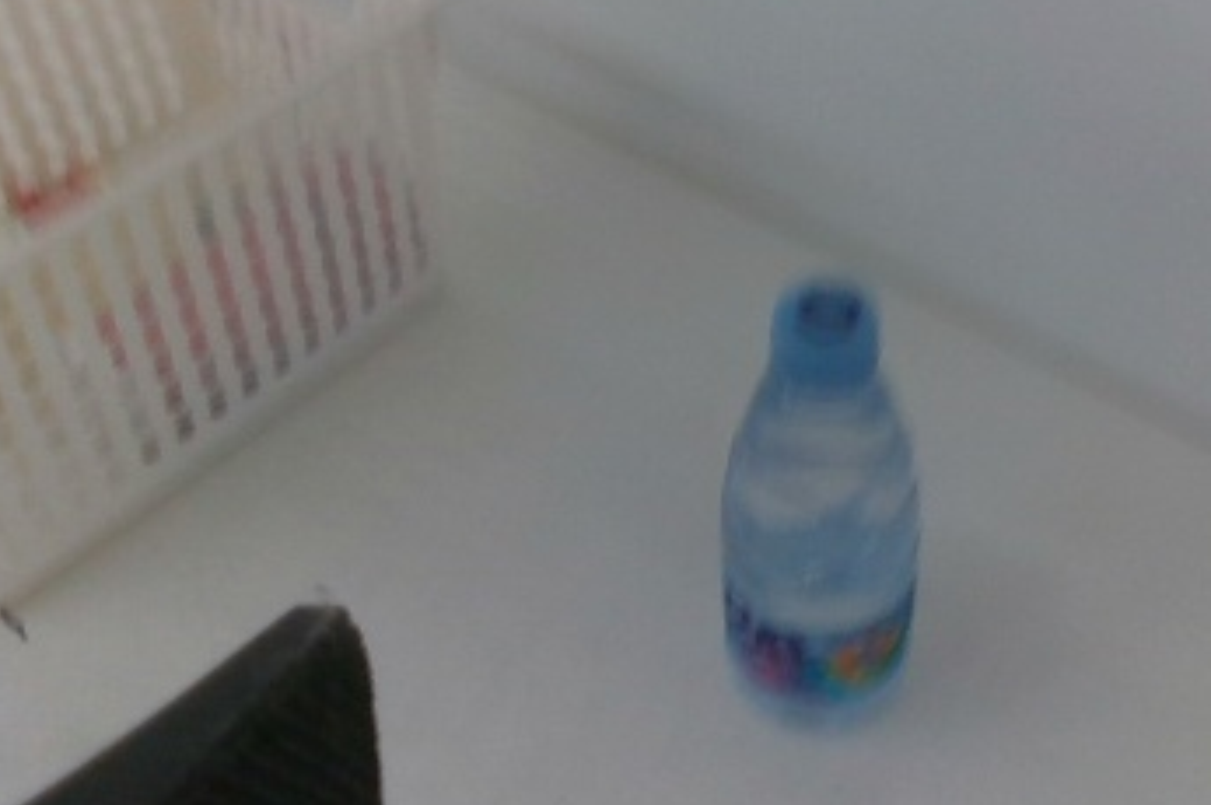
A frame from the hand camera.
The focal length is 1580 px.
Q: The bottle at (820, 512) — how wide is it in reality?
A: about 6.1 cm
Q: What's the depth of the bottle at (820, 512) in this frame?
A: about 47.2 cm
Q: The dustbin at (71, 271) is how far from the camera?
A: about 52.2 cm
